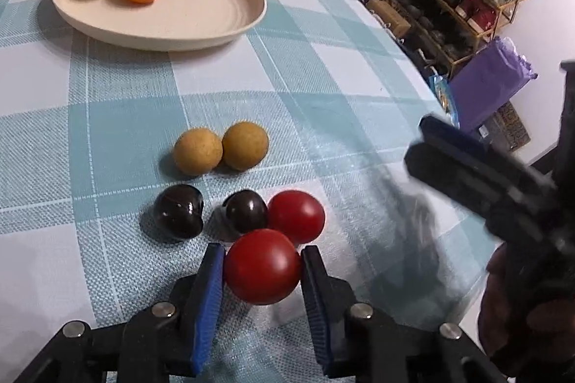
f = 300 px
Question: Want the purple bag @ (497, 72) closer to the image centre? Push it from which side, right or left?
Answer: right

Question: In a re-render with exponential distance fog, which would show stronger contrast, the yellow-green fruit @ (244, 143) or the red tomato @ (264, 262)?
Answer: the red tomato

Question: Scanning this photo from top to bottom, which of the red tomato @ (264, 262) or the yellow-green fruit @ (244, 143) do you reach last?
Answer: the red tomato

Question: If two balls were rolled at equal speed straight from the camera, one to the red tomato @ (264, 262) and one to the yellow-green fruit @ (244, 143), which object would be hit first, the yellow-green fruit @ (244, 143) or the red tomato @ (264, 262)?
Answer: the red tomato

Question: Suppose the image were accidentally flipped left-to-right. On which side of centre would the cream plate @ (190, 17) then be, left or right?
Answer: right

